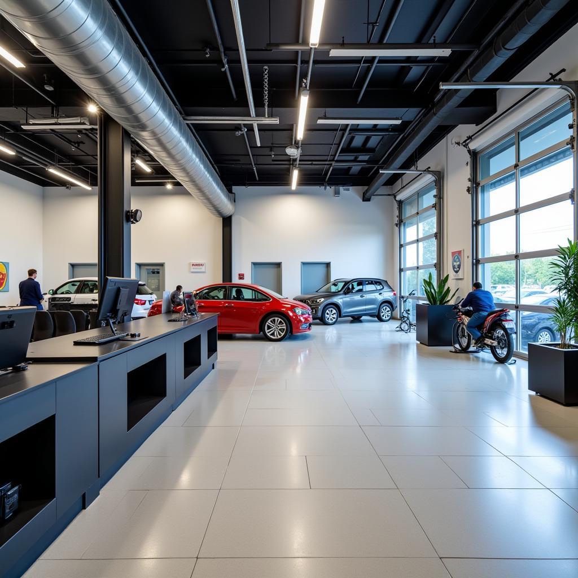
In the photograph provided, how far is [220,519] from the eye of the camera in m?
1.81

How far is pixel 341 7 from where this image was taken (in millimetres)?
4629

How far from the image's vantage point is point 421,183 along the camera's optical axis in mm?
9820

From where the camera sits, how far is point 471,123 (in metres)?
7.06

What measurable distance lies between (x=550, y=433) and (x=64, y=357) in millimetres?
3496

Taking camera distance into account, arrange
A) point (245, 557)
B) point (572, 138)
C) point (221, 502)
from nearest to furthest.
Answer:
1. point (245, 557)
2. point (221, 502)
3. point (572, 138)

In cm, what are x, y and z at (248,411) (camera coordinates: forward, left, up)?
(341, 38, -115)

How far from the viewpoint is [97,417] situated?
6.48ft

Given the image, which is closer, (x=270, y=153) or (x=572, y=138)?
(x=572, y=138)

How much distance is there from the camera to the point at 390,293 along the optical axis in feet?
36.9

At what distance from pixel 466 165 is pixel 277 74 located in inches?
167

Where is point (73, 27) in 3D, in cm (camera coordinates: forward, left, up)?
(307, 182, 221)

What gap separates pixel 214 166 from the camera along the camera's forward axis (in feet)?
35.0

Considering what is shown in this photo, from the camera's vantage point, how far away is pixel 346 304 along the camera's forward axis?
10.7m

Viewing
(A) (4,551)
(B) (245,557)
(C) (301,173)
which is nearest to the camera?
(A) (4,551)

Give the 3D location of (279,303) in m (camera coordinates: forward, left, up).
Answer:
(7.71, 0.21, -0.32)

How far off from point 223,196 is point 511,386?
851 cm

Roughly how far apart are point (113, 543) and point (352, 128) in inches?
339

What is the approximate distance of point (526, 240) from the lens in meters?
5.83

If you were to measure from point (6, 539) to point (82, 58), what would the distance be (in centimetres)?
387

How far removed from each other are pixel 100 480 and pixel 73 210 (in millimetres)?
12980

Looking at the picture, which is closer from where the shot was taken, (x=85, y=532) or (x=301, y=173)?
(x=85, y=532)

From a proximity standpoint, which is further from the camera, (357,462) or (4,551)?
(357,462)
